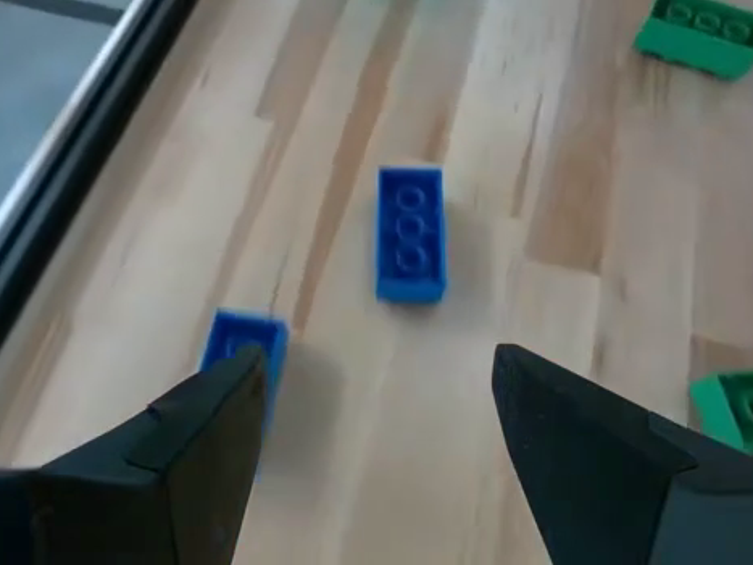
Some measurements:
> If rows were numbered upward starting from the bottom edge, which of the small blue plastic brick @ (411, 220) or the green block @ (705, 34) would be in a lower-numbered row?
The small blue plastic brick.
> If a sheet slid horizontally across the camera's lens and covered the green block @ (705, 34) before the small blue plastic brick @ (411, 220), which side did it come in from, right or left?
Right.
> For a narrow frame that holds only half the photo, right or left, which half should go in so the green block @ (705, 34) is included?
Right.
